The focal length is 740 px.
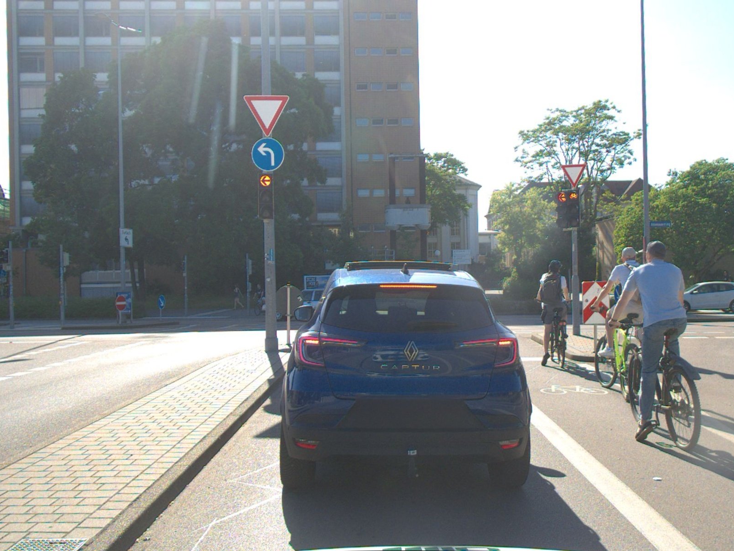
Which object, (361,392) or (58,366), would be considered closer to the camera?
(361,392)

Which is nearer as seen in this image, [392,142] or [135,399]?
[135,399]

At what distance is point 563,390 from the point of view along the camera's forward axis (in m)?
9.79

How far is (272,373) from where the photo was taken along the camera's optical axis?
1067 centimetres

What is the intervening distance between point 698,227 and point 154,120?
3569 centimetres

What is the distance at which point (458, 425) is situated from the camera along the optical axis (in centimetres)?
481

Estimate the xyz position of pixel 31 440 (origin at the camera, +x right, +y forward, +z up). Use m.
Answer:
(-3.14, 7.12, -1.48)

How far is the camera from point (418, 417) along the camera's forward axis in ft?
15.9

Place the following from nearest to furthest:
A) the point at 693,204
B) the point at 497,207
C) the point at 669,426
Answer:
the point at 669,426, the point at 693,204, the point at 497,207

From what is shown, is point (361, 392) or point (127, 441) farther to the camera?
point (127, 441)

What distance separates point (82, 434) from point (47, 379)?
574 centimetres

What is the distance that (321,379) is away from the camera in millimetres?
4905

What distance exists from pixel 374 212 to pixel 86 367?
66913 mm

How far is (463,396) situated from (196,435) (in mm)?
2763

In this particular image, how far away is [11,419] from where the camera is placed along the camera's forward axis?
27.6 feet

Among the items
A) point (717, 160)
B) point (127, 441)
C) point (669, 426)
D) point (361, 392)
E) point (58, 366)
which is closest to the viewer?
point (361, 392)

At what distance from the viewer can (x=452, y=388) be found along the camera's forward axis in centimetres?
486

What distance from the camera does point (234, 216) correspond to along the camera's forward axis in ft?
173

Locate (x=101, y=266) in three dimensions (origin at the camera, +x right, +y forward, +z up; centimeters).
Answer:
(-2068, 5876, 70)

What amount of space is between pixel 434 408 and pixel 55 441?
3451 millimetres

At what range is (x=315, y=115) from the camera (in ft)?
182

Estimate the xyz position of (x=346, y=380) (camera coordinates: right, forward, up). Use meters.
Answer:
(-0.14, 4.91, -0.66)

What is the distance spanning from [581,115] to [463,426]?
6617cm
